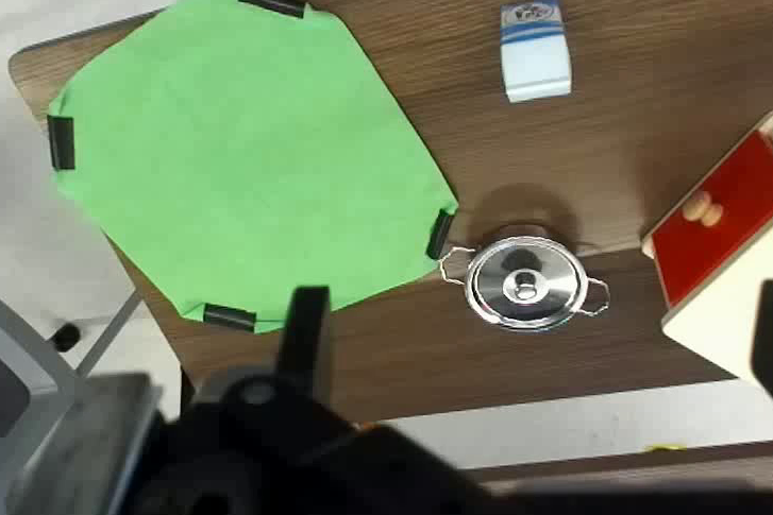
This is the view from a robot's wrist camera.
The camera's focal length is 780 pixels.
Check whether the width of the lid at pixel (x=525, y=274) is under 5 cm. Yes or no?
No

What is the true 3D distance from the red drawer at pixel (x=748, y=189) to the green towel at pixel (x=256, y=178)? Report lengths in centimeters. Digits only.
38.0

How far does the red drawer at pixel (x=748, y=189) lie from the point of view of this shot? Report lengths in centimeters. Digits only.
54.1

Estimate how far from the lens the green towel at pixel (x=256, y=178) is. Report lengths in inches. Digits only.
25.7

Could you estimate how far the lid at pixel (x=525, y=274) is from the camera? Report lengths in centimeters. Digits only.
66.2

